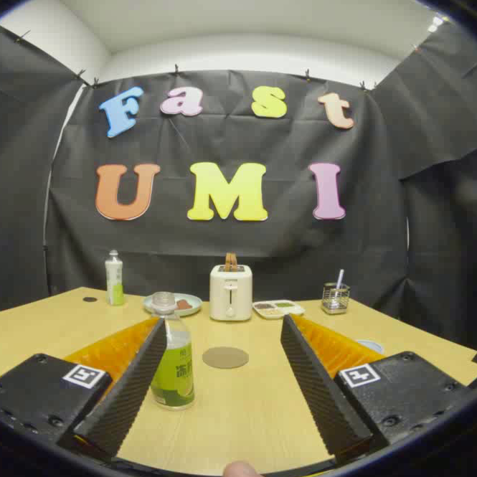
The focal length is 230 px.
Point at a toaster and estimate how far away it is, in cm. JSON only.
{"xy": [231, 282], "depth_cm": 61.4}
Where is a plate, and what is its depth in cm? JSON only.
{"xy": [189, 298], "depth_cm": 78.0}
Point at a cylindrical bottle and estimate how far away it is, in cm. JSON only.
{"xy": [173, 381], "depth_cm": 19.7}
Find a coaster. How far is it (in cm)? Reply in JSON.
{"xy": [224, 357], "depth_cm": 38.4}
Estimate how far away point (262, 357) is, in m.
0.384
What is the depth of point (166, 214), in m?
0.955
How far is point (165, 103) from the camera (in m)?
1.013
